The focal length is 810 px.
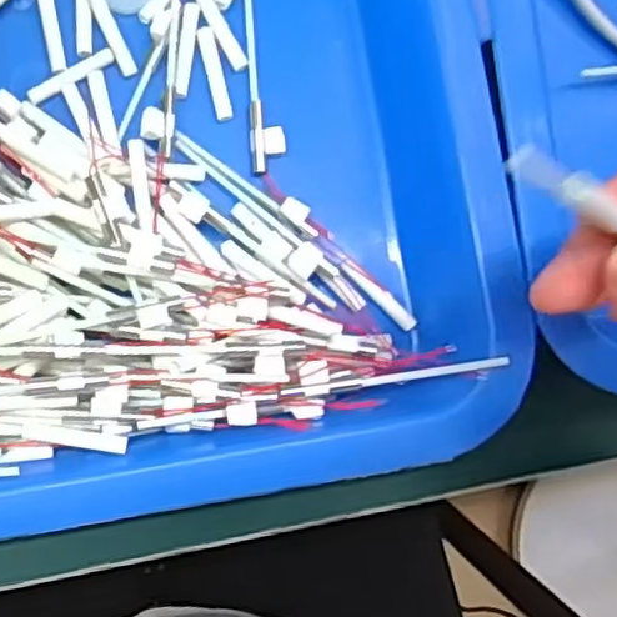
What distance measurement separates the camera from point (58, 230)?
0.239m

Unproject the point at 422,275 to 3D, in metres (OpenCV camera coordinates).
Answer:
(0.034, -0.010, 0.274)

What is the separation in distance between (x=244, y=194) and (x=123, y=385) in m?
0.075

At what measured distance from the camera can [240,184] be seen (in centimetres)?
26.3

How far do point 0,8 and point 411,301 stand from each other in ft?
0.530

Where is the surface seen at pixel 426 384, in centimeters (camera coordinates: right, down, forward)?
(3.3, 2.3, 25.1)

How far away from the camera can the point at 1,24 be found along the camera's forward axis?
253mm

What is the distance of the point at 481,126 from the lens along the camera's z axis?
10.29 inches

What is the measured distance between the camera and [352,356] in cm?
25.2

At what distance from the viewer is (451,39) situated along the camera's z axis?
0.870 feet

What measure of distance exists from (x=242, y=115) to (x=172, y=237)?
4.7cm

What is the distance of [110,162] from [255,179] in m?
0.047

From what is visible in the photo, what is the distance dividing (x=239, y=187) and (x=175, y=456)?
0.288 feet

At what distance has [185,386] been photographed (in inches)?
9.18

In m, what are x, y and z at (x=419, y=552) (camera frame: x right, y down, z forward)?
(0.068, 0.160, 0.544)

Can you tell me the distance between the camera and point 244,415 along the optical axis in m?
0.235

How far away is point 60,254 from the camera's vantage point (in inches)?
9.08

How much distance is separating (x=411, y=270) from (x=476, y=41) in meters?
0.070
